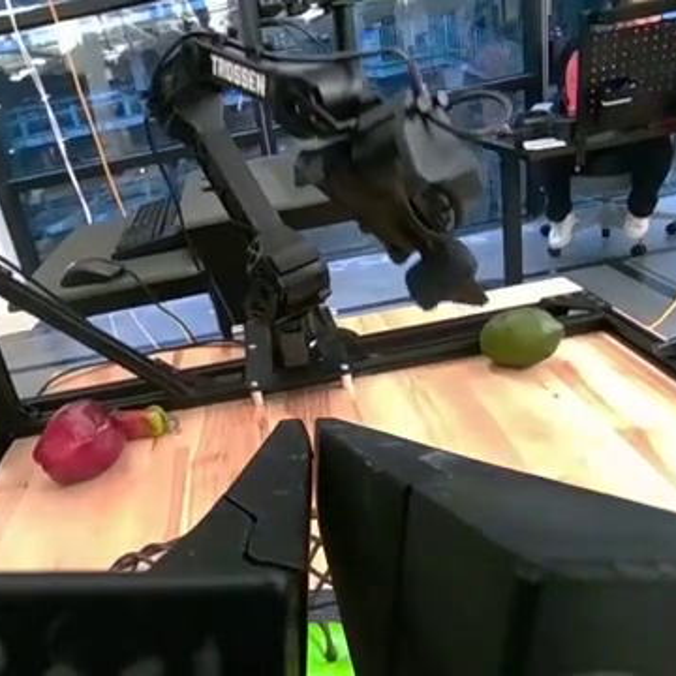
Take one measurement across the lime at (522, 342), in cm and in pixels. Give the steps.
True size ≈ 6.3 cm
Opposite edges: (522, 308), (522, 367)
Size in pixels = 367 − 308 = 59 px
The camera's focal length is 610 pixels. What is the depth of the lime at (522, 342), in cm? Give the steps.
Distance from the camera = focal length × true size / size in pixels = 610 × 6.3 / 59 = 65.1 cm
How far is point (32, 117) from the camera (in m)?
3.395
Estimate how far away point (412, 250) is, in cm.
57.5
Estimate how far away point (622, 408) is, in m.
0.558
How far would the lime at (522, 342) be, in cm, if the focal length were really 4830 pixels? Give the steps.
Distance from the camera = focal length × true size / size in pixels = 4830 × 6.3 / 59 = 515.7 cm
